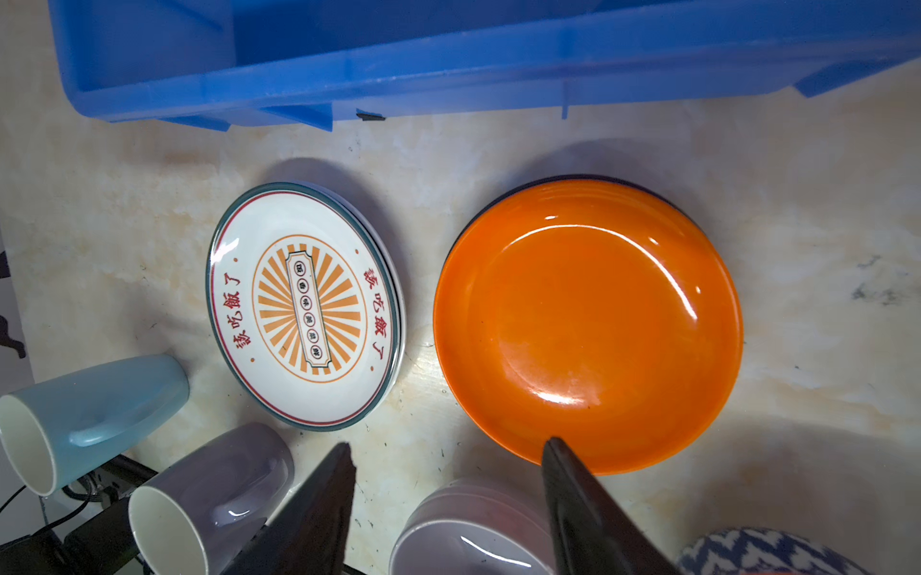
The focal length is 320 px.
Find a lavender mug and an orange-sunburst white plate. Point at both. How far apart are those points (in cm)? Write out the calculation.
Lavender mug: pixel (199, 510), depth ≈ 23.3 cm
Orange-sunburst white plate: pixel (305, 298), depth ≈ 26.4 cm
Difference across the image ≈ 15.5 cm
Depth difference = 26.4 - 23.3 = 3.1 cm
Total distance = √(difference across the image² + depth difference²) = √(15.5² + 3.1²) = 15.8 cm
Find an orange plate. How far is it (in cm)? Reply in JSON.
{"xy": [590, 316], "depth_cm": 18.6}
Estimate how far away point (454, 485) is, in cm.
20.4
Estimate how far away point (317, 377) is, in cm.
27.4
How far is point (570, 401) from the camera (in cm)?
19.5
